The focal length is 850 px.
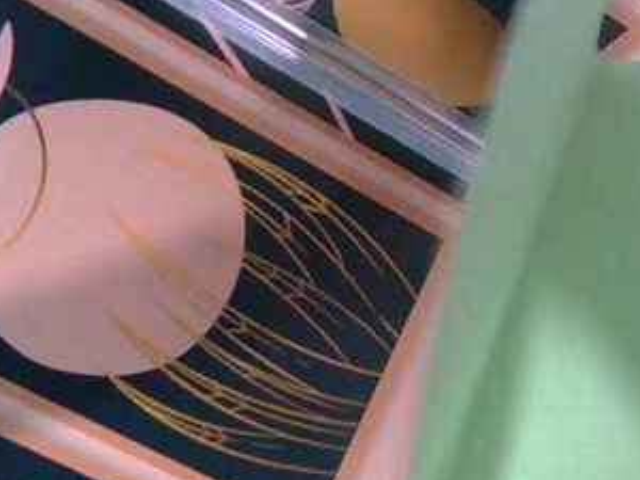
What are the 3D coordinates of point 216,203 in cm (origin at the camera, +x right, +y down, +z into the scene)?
(-9.5, -3.2, 79.9)

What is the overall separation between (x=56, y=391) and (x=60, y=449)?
0.162 ft

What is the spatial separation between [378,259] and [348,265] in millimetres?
31

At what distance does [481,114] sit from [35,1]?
0.42 m

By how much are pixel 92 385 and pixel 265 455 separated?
0.538ft

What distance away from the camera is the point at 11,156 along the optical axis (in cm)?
76.6

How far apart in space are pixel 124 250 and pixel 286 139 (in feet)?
0.62

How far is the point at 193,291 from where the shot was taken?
0.77 meters

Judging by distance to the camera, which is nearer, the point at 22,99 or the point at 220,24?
the point at 22,99

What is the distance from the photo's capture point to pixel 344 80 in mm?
833

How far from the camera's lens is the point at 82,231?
2.504 feet

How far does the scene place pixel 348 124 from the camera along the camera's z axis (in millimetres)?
850

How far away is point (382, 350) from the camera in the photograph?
80.1 centimetres

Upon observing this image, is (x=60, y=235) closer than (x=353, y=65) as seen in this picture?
Yes

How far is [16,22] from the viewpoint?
79.6 cm

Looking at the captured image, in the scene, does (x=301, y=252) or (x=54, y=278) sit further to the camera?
(x=301, y=252)

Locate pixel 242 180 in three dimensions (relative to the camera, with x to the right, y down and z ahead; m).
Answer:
(-0.073, -0.054, 0.811)

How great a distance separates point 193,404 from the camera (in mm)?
746

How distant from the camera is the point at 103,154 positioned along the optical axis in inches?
30.93

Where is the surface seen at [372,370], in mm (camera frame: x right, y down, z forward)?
(50, 124, 793)

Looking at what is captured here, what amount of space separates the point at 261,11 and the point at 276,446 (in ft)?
1.33
